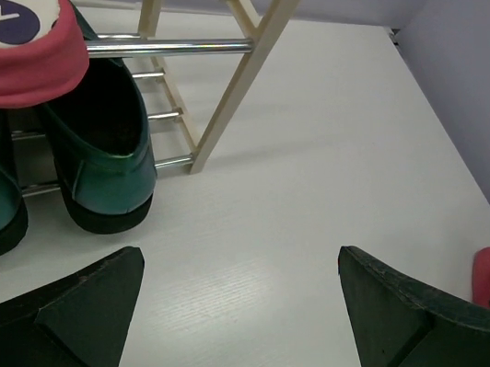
[request] The chrome rod seen at 110,47 gets reached by a sideways scan starting at the image centre if the scan goes which way, left or right?
[reply] Left
[request] Suppose the green canvas sneaker seen at 97,125 gets bumped leftward in the photo. Does that move it toward the centre?
[reply] No
